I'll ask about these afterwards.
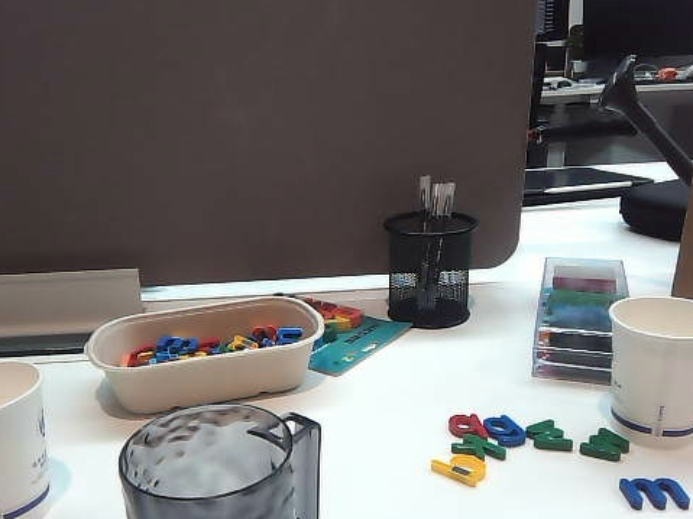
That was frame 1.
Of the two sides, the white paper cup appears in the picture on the left.
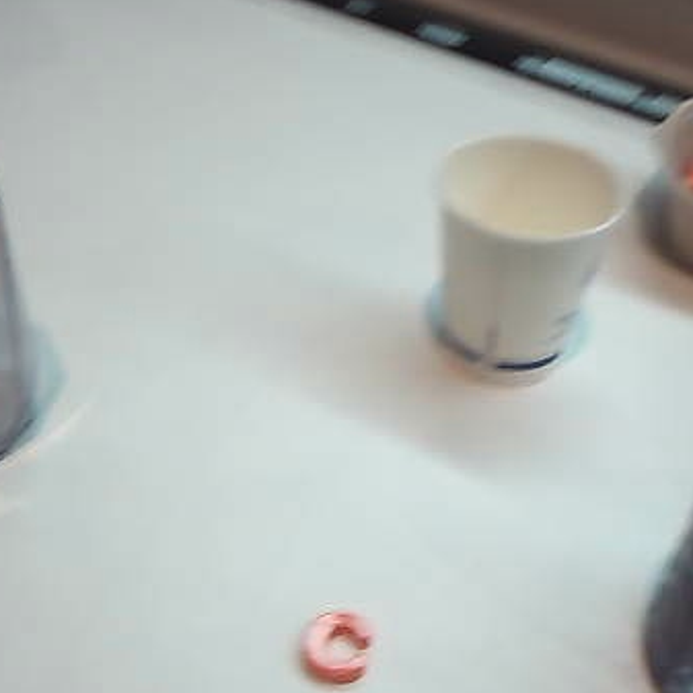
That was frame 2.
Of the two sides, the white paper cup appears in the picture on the right.
